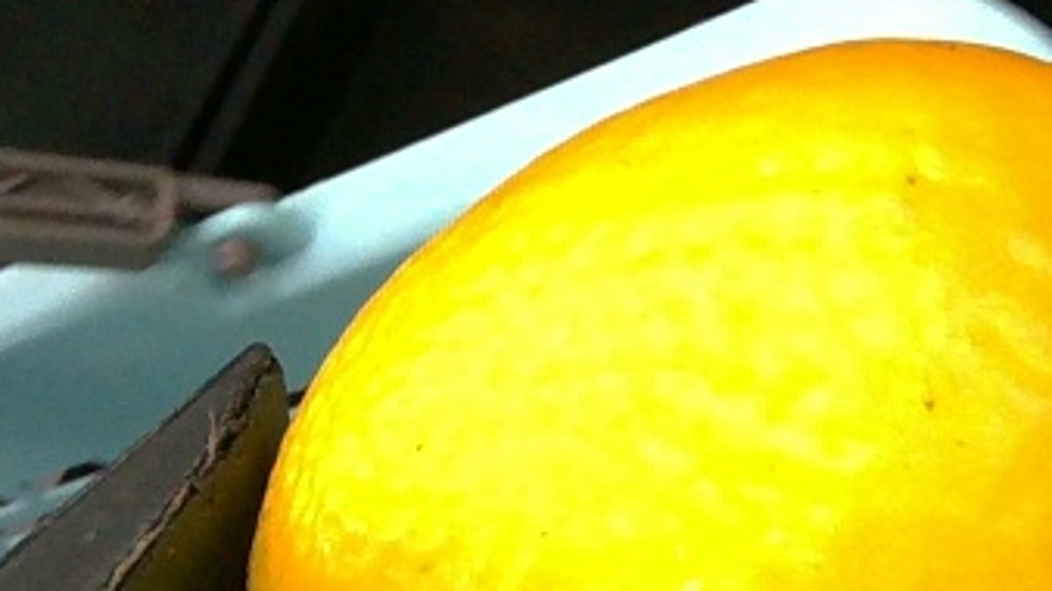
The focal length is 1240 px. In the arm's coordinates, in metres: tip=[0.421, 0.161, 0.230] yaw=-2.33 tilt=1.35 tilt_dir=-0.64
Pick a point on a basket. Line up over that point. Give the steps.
Basket: pixel (29, 353)
Spot straight below the gripper: (751, 395)
Error right in the picture ~ -0.131 m
Error up in the picture ~ 0.056 m
Picture right, in the arm's axes = (cos(yaw), sin(yaw)) = (cos(-2.33), sin(-2.33)) = (-0.688, -0.725)
Picture up, in the arm's axes = (-sin(yaw), cos(yaw)) = (0.725, -0.688)
Move = error right * picture right + error up * picture up = -0.131 * (-0.688, -0.725) + 0.056 * (0.725, -0.688) = (0.131, 0.056) m
New position = tip + move = (0.421, 0.161) + (0.131, 0.056) = (0.552, 0.217) m
Length of the move = sqrt(0.131**2 + 0.056**2) = 0.142 m
Already lined up (within 0.02 m)? 0.142 >= 0.02, so no
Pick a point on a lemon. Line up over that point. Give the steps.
Lemon: pixel (776, 508)
Spot straight below the gripper: (751, 395)
Error right in the picture ~ 0.010 m
Error up in the picture ~ -0.025 m
Picture right, in the arm's axes = (cos(yaw), sin(yaw)) = (cos(-2.33), sin(-2.33)) = (-0.688, -0.725)
Picture up, in the arm's axes = (-sin(yaw), cos(yaw)) = (0.725, -0.688)
Move = error right * picture right + error up * picture up = 0.010 * (-0.688, -0.725) + (-0.025) * (0.725, -0.688) = (-0.025, 0.010) m
New position = tip + move = (0.421, 0.161) + (-0.025, 0.010) = (0.396, 0.171) m
Length of the move = sqrt((-0.025)**2 + 0.010**2) = 0.027 m
Already lined up (within 0.02 m)? 0.027 >= 0.02, so no
